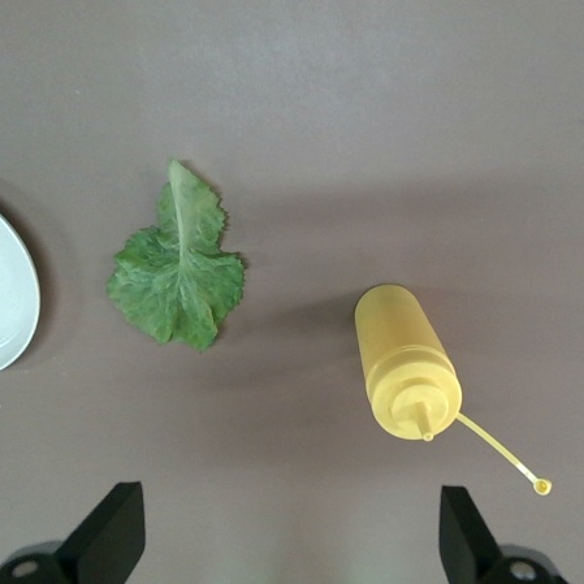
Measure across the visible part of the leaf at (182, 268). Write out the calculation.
True size ≈ 14.1 cm
Endpoints: (145, 332), (219, 207)
Size in pixels = √((219 - 145)² + (332 - 207)²) = 145 px
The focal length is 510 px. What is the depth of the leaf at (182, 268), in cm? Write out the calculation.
Distance from the camera = focal length · true size / size in pixels = 510 · 14.1 / 145 = 49.6 cm
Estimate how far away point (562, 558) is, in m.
0.61
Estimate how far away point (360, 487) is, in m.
0.57
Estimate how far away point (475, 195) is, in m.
0.45
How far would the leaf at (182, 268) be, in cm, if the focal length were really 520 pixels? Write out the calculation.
Distance from the camera = focal length · true size / size in pixels = 520 · 14.1 / 145 = 50.6 cm
